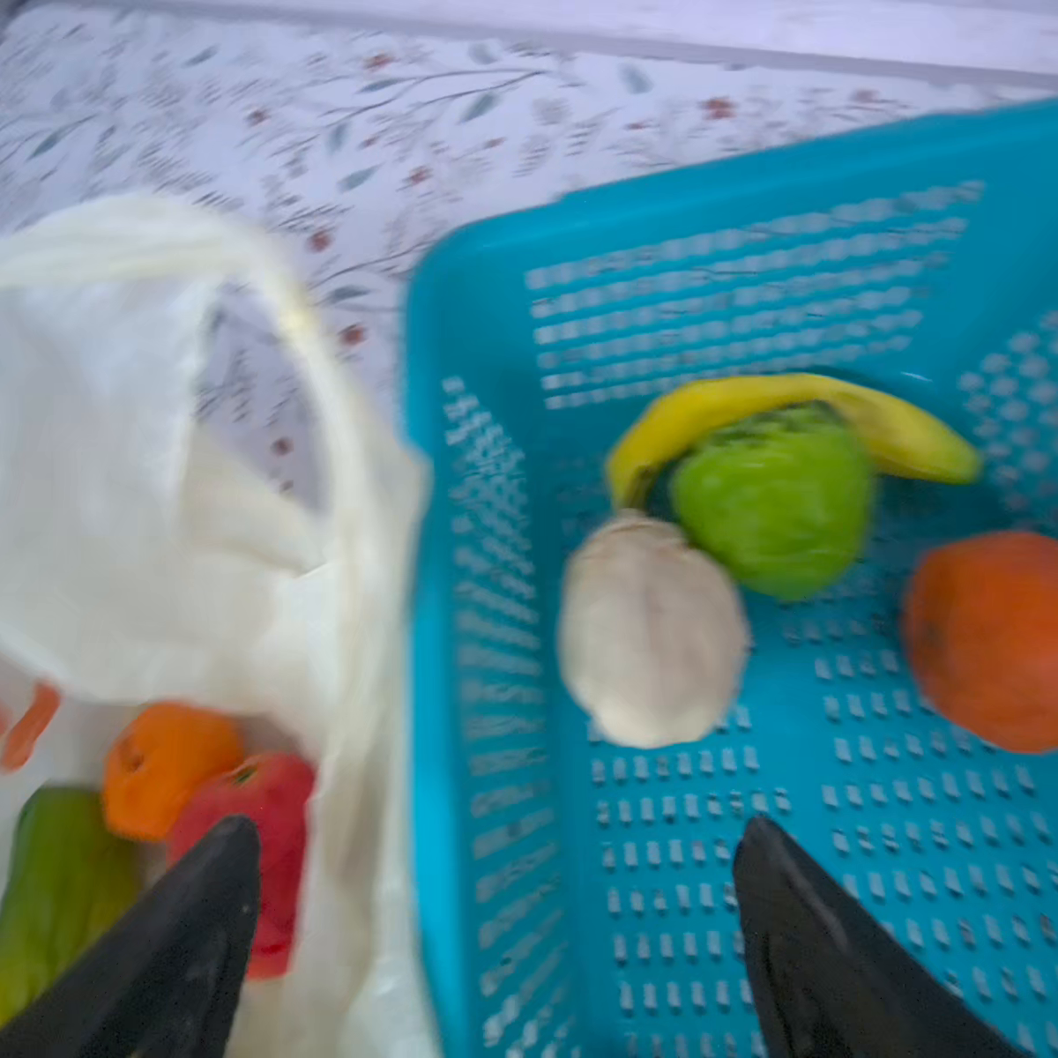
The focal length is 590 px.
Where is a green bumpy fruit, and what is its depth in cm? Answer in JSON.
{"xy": [771, 487], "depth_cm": 21.3}
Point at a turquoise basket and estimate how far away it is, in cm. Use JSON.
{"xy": [1012, 266], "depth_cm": 23.0}
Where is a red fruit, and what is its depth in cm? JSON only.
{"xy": [266, 787], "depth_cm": 22.1}
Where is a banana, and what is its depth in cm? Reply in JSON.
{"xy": [912, 446], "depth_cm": 24.4}
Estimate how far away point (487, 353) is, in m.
0.256
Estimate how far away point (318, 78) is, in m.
0.423
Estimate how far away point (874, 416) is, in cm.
24.5
